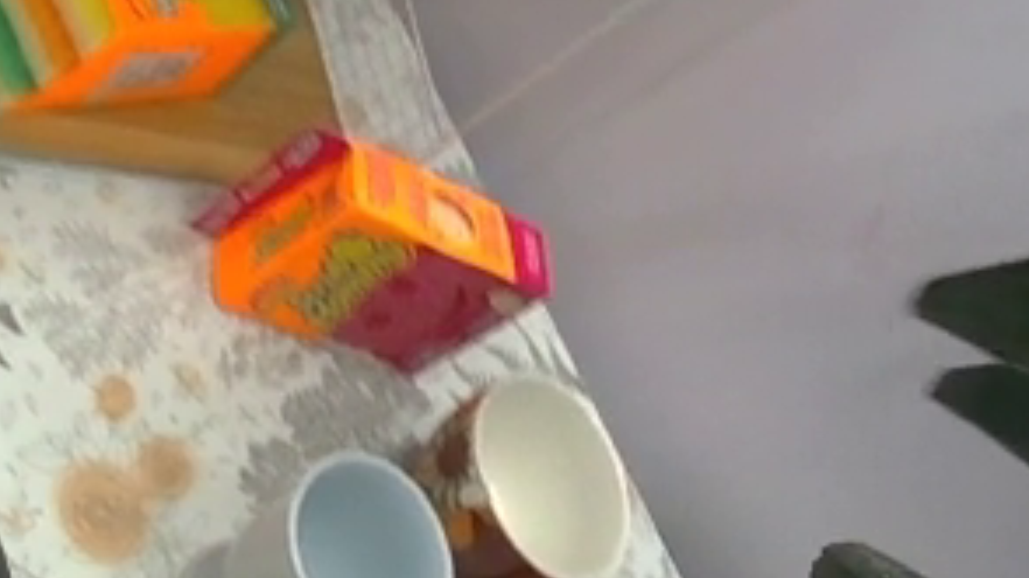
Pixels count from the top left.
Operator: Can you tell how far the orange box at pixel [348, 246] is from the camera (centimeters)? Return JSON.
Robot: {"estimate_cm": 64.0}
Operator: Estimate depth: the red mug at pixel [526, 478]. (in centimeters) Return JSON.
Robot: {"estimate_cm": 72.5}
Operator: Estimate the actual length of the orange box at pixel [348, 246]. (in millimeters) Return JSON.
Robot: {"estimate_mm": 157}
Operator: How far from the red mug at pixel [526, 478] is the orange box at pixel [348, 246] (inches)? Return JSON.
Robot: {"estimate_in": 6.6}
